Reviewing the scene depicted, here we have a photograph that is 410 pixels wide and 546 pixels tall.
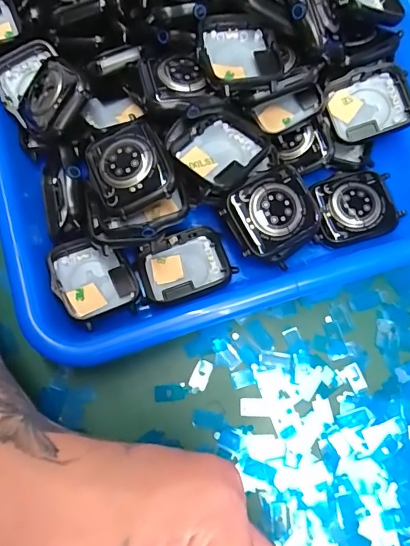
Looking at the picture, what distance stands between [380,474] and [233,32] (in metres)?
0.23

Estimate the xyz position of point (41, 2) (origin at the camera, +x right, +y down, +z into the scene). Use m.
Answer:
(-0.091, -0.150, 0.251)

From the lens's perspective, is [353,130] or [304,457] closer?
[304,457]

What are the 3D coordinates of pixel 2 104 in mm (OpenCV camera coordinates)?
(-108, -89, 241)

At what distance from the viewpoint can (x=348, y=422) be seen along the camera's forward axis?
0.722 ft

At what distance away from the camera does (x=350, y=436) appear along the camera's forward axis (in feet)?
0.72

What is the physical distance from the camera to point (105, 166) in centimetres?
21.2

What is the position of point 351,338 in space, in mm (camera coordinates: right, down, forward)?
(75, 34, 232)

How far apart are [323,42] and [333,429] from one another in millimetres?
189

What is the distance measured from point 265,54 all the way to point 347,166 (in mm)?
72

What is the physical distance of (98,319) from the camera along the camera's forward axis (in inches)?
8.56

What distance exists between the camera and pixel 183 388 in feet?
0.74

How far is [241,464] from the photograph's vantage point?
0.21m

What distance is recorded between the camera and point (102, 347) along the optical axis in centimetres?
20.5

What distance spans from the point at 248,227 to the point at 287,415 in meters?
0.09

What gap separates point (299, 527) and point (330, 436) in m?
0.04

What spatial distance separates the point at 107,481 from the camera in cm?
13.7

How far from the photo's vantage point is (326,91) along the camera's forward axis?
0.24 meters

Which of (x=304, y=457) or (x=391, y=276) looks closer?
(x=304, y=457)

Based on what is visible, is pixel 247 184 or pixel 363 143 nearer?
pixel 247 184

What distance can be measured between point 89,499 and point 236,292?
0.11 meters
